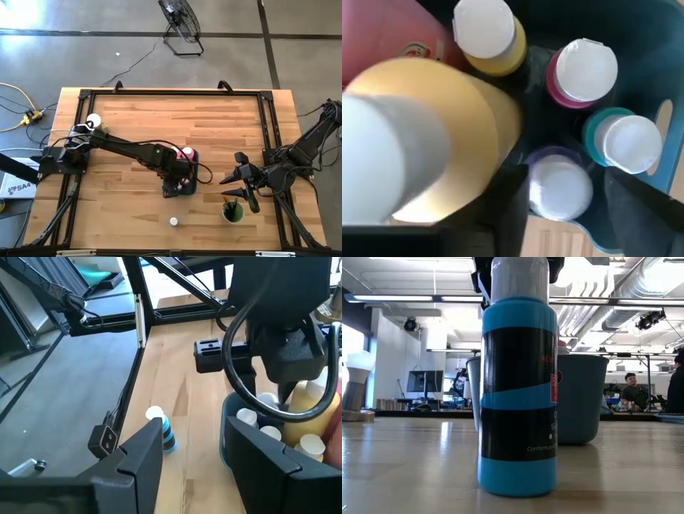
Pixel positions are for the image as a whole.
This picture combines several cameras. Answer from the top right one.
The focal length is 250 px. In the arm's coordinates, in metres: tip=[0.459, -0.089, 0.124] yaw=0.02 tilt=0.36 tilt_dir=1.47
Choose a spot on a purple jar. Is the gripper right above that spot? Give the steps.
Purple jar: at (560, 186)
Going straight down, the gripper lands at: (568, 181)
Offset right in the picture ≈ -0.004 m
Offset up in the picture ≈ -0.003 m
Picture right, in the arm's axes = (cos(yaw), sin(yaw)) = (cos(0.02), sin(0.02)) = (1.000, 0.020)
Picture up, in the arm's axes = (-sin(yaw), cos(yaw)) = (-0.020, 1.000)
Move = offset right × picture right + offset up × picture up = -0.004 × (1.000, 0.020) + (-0.003) × (-0.020, 1.000) = (-0.004, -0.003) m
Target = tip + move = (0.459, -0.089) + (-0.004, -0.003) = (0.455, -0.092) m
Length of the move = √((-0.004)² + (-0.003)²) = 0.005 m
Lined up (within 0.02 m)? 0.005 < 0.02, so yes
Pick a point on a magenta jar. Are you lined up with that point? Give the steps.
Magenta jar: at (584, 70)
Going straight down, the gripper lands at: (568, 181)
Offset right in the picture ≈ 0.007 m
Offset up in the picture ≈ 0.048 m
Picture right, in the arm's axes = (cos(yaw), sin(yaw)) = (cos(0.02), sin(0.02)) = (1.000, 0.020)
Picture up, in the arm's axes = (-sin(yaw), cos(yaw)) = (-0.020, 1.000)
Move = offset right × picture right + offset up × picture up = 0.007 × (1.000, 0.020) + 0.048 × (-0.020, 1.000) = (0.006, 0.048) m
Target = tip + move = (0.459, -0.089) + (0.006, 0.048) = (0.465, -0.041) m
Length of the move = √(0.006² + 0.048²) = 0.048 m
Lined up (within 0.02 m)? 0.048 ≥ 0.02, so no
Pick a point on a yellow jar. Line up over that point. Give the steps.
Yellow jar: at (484, 30)
Going straight down, the gripper lands at: (568, 181)
Offset right in the picture ≈ -0.036 m
Offset up in the picture ≈ 0.065 m
Picture right, in the arm's axes = (cos(yaw), sin(yaw)) = (cos(0.02), sin(0.02)) = (1.000, 0.020)
Picture up, in the arm's axes = (-sin(yaw), cos(yaw)) = (-0.020, 1.000)
Move = offset right × picture right + offset up × picture up = -0.036 × (1.000, 0.020) + 0.065 × (-0.020, 1.000) = (-0.037, 0.064) m
Target = tip + move = (0.459, -0.089) + (-0.037, 0.064) = (0.422, -0.025) m
Length of the move = √((-0.037)² + 0.064²) = 0.074 m
Lined up before the move (within 0.02 m)? 0.074 ≥ 0.02, so no
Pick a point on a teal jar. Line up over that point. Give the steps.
Teal jar: at (628, 144)
Going straight down, the gripper lands at: (568, 181)
Offset right in the picture ≈ 0.027 m
Offset up in the picture ≈ 0.015 m
Picture right, in the arm's axes = (cos(yaw), sin(yaw)) = (cos(0.02), sin(0.02)) = (1.000, 0.020)
Picture up, in the arm's axes = (-sin(yaw), cos(yaw)) = (-0.020, 1.000)
Move = offset right × picture right + offset up × picture up = 0.027 × (1.000, 0.020) + 0.015 × (-0.020, 1.000) = (0.027, 0.016) m
Target = tip + move = (0.459, -0.089) + (0.027, 0.016) = (0.486, -0.073) m
Length of the move = √(0.027² + 0.016²) = 0.031 m
Lined up before the move (within 0.02 m)? 0.031 ≥ 0.02, so no
